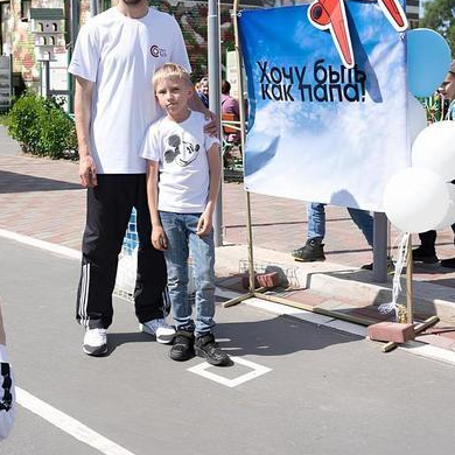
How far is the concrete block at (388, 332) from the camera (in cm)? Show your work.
Endpoints: (368, 330), (414, 334)
Actual size ≈ 27.8 cm
Size in the image = √((414 − 368)² + (334 − 330)²) = 46 px
Focal length ≈ 750 px
Depth = focal length × actual size / size in the image = 750 × 27.8 / 46 = 453.3 cm
